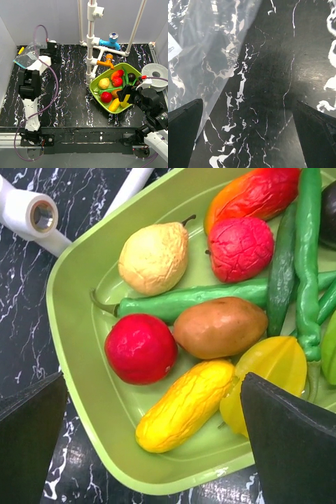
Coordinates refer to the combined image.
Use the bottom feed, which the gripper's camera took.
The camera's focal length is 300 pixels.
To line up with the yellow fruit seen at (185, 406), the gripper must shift right.
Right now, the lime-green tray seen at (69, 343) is 19 cm from the gripper tips.
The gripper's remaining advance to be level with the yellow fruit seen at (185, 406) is 5 cm.
